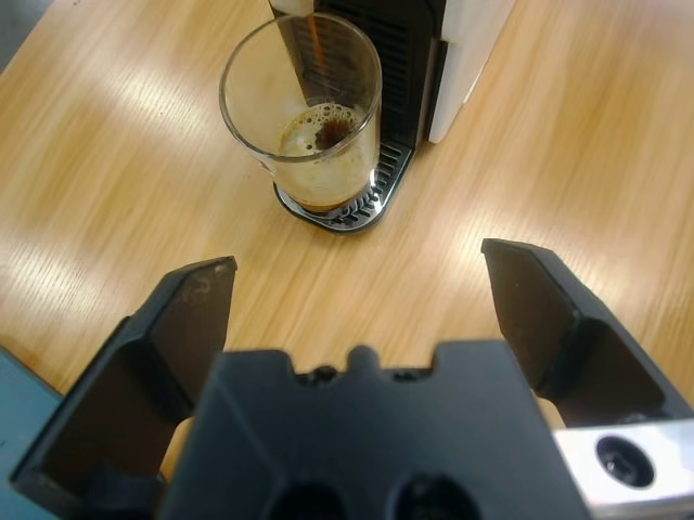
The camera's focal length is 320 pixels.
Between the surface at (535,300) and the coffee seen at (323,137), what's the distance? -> Just about 15.7 cm.
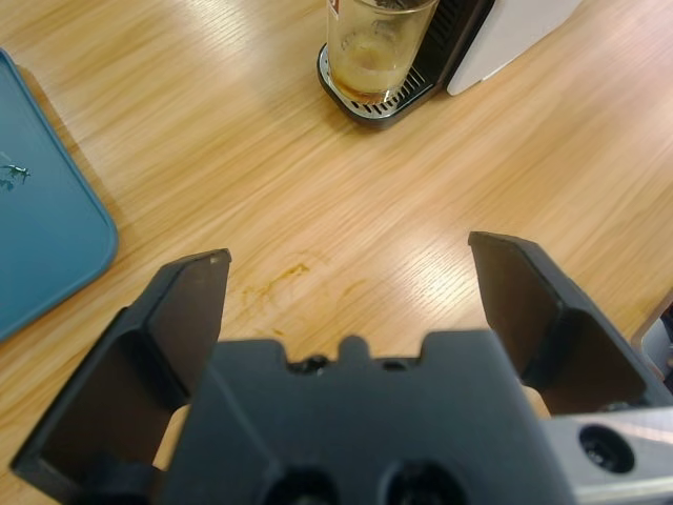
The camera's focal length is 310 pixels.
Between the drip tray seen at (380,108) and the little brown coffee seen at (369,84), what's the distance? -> Just about 2.4 cm.
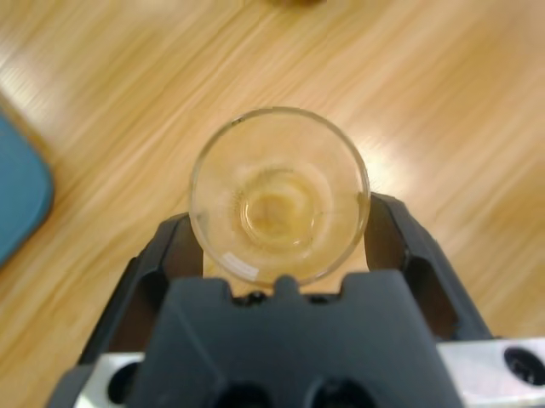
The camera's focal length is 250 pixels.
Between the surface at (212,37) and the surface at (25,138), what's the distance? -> Just about 14.9 cm.
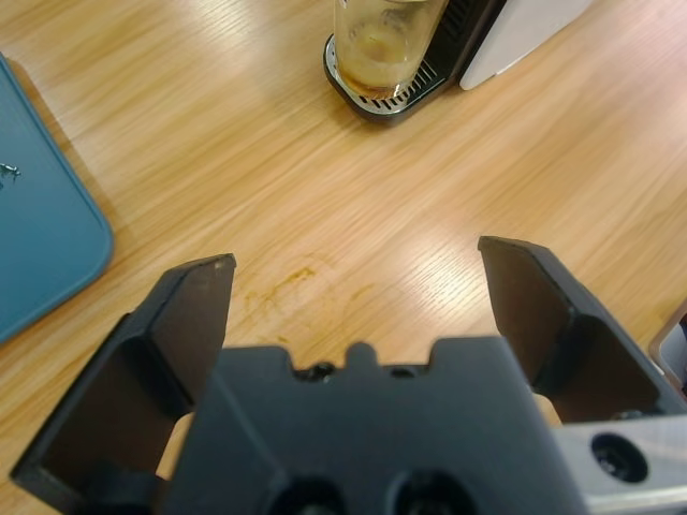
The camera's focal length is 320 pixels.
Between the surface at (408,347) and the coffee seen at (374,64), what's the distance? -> Just about 20.4 cm.
